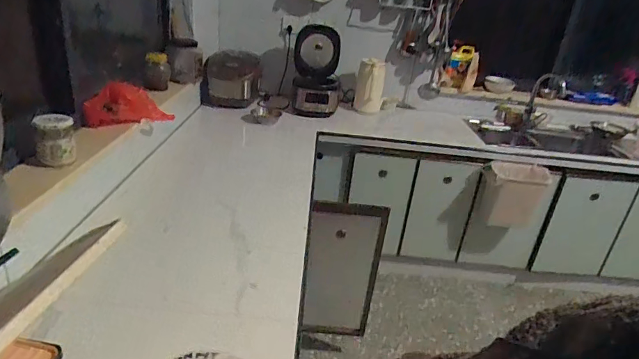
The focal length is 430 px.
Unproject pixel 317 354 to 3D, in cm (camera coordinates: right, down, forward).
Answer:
(-0.7, 73.3, 179.4)

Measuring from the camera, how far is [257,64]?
2.235m

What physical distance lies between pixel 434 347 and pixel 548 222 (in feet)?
3.088

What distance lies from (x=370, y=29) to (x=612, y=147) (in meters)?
1.515

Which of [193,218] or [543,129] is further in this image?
[543,129]

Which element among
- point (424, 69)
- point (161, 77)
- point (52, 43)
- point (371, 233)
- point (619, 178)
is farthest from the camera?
point (424, 69)

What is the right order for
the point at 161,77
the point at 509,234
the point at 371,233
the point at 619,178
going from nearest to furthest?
the point at 371,233 < the point at 161,77 < the point at 619,178 < the point at 509,234

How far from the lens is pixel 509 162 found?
2.018 m

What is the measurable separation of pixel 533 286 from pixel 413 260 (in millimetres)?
680

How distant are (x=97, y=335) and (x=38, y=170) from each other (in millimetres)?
436

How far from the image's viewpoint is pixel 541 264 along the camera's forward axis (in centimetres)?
238.2

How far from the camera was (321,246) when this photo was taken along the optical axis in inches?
64.23

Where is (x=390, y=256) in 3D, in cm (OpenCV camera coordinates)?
(39.4, 42.5, 236.3)

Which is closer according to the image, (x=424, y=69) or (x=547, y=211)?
(x=547, y=211)

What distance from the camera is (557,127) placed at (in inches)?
95.64

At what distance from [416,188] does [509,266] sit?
0.720m

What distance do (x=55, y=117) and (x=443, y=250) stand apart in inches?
75.18

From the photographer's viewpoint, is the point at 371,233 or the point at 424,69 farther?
the point at 424,69

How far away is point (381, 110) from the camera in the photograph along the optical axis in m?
2.441

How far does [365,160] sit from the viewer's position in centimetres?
209.9

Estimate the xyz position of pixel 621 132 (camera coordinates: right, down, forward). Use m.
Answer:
(1.707, -0.265, 2.416)

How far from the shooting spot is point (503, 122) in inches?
98.78

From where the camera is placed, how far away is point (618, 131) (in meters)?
2.421
